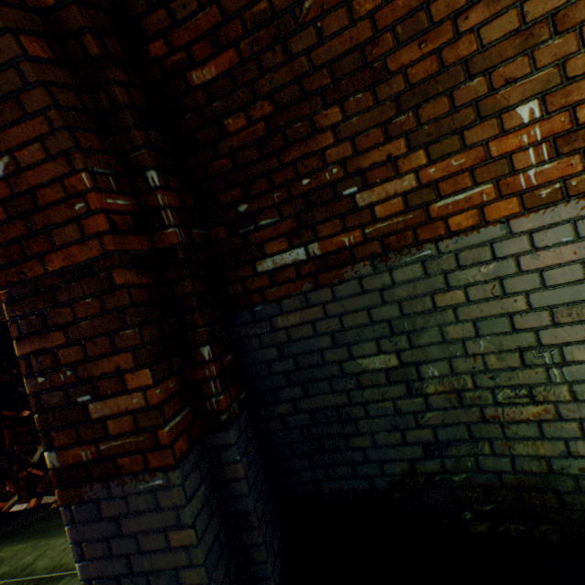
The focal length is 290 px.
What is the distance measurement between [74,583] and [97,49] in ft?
12.2

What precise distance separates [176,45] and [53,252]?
1259 mm

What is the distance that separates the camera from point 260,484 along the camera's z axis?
1.75 meters

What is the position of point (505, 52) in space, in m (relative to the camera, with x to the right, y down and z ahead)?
(0.93, -1.04, 1.27)

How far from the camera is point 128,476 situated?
4.46ft

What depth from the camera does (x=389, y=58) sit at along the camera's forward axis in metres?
1.43

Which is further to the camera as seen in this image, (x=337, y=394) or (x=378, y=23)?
(x=337, y=394)

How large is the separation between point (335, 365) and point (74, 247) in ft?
4.87

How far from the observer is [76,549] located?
1.42 m

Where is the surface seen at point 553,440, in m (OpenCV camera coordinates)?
(1.29, 0.73, 1.44)

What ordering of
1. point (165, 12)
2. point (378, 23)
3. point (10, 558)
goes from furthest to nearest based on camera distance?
point (10, 558), point (165, 12), point (378, 23)

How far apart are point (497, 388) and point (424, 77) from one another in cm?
159

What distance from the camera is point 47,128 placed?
1.19m

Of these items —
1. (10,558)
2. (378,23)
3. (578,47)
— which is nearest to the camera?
(578,47)

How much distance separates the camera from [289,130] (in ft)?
5.40

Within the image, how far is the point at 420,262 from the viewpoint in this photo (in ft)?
5.20

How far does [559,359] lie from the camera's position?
1.39m

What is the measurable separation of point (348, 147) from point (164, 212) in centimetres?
105

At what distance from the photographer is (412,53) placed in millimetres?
1386

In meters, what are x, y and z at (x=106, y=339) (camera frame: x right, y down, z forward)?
(-0.85, 0.22, 1.34)

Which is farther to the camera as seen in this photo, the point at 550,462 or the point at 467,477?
the point at 467,477

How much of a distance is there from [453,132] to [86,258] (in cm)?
181

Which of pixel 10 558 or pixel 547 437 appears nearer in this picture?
pixel 547 437
